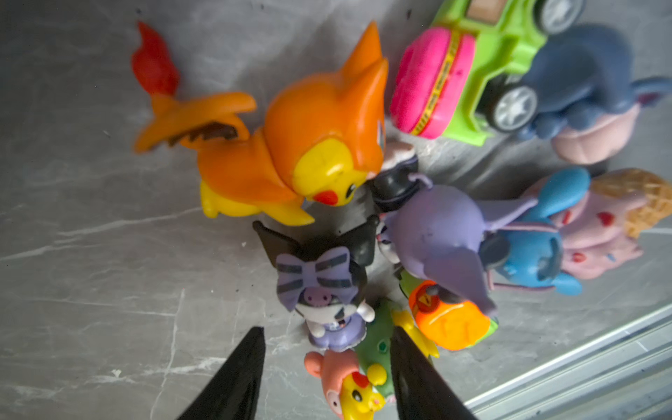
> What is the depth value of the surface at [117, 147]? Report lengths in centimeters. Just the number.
9.8
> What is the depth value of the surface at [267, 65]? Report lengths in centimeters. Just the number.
8.8
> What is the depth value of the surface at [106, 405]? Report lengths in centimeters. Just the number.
17.1
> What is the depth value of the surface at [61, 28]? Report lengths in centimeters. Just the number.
8.1
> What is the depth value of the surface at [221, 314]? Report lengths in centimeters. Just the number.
13.8
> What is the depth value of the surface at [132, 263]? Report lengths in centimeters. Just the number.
12.2
